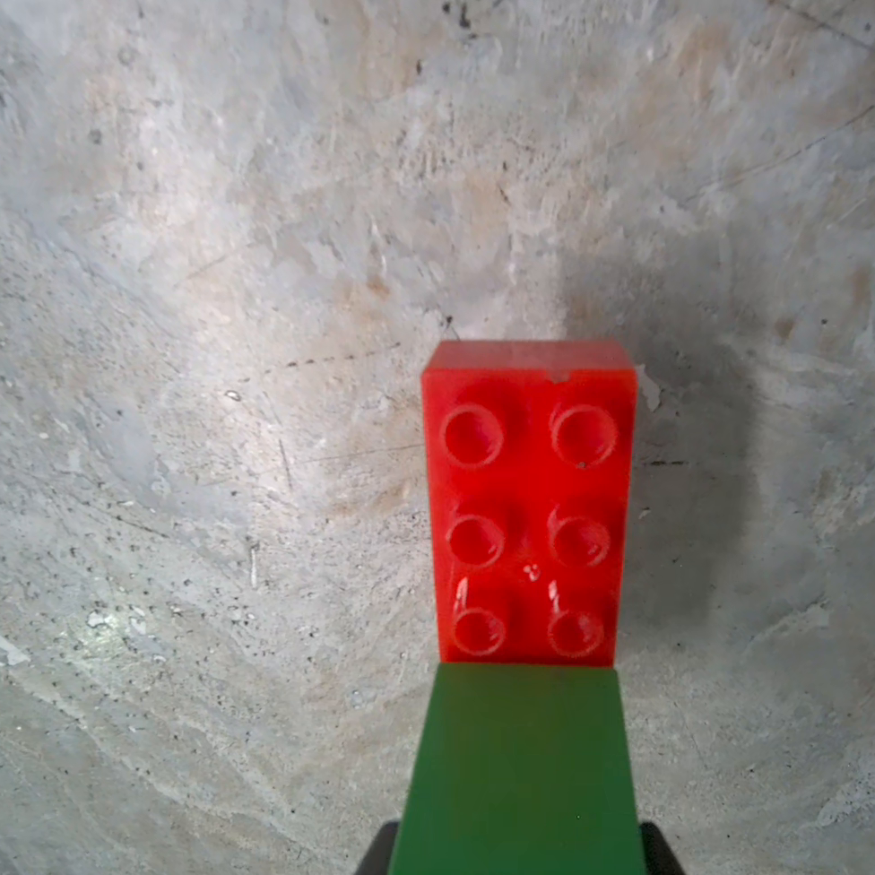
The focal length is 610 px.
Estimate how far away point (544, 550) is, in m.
0.10
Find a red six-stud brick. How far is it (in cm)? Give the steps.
Position in the image: (528, 500)
Edges: (429, 505), (628, 505)
Size in pixels = 628 - 429 = 199 px
Real size ~ 3.2 cm
Depth = focal length * real size / size in pixels = 610 * 3.2 / 199 = 9.8 cm
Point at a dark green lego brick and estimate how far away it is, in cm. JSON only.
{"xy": [519, 801], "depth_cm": 8.6}
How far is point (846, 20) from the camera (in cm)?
11.7
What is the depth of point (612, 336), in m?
0.14
